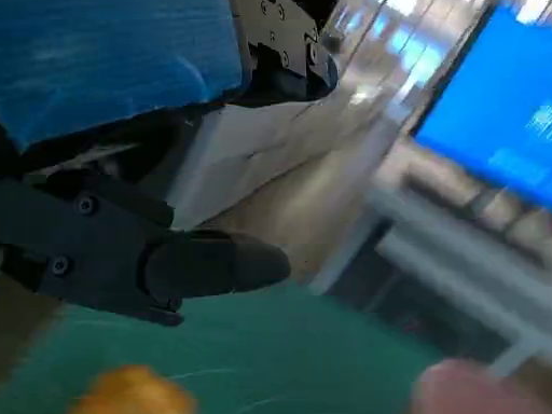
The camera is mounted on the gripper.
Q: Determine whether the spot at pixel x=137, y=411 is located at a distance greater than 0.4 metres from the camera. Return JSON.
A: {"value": false}
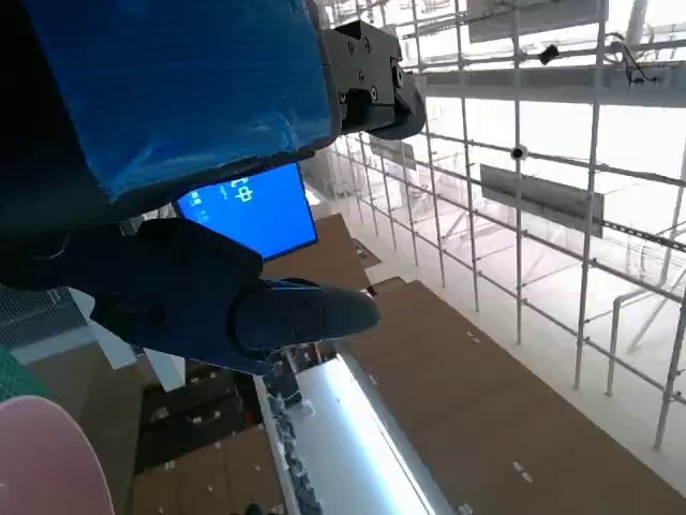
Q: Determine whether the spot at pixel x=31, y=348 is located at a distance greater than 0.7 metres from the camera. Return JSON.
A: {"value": true}
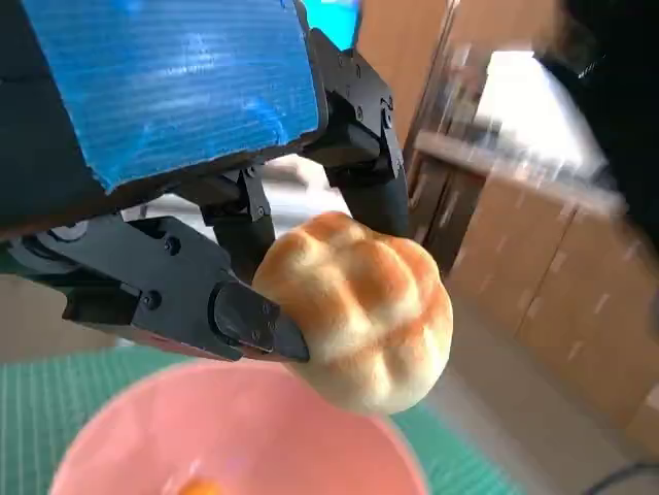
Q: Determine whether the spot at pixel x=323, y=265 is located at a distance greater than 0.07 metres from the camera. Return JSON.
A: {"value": true}
